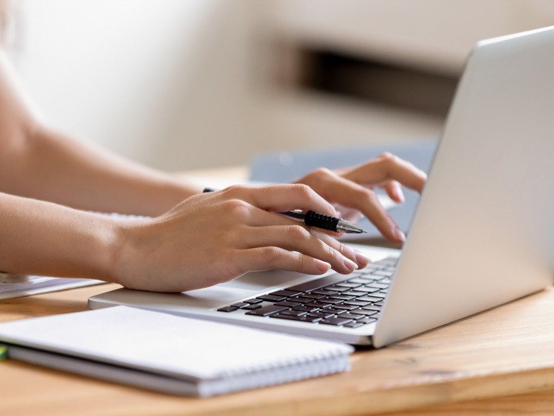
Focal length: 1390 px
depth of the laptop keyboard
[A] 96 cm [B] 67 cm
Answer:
A
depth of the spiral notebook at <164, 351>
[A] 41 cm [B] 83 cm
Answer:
B
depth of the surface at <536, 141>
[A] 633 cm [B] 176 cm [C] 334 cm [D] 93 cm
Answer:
D
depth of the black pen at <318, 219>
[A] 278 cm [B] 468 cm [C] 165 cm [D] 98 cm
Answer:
D
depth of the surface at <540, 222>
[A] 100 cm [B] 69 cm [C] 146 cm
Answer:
A
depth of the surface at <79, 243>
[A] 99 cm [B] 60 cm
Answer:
A
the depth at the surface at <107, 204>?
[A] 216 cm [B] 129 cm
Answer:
B
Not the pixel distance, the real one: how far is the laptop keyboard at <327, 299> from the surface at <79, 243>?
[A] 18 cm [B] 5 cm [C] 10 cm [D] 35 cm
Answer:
A
